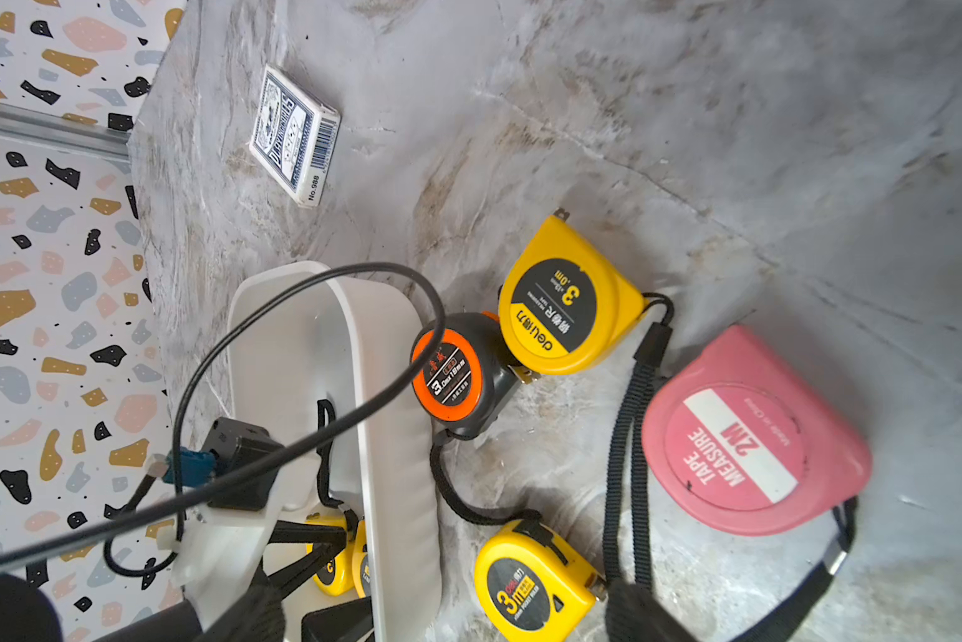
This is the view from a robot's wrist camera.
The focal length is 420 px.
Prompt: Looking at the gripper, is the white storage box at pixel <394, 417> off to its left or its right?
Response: Left, I think.

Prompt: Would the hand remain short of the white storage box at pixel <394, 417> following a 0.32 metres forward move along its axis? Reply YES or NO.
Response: NO

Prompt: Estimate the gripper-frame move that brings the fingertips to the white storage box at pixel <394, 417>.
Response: Shift 0.030 metres to the left, 0.038 metres down and 0.132 metres forward.

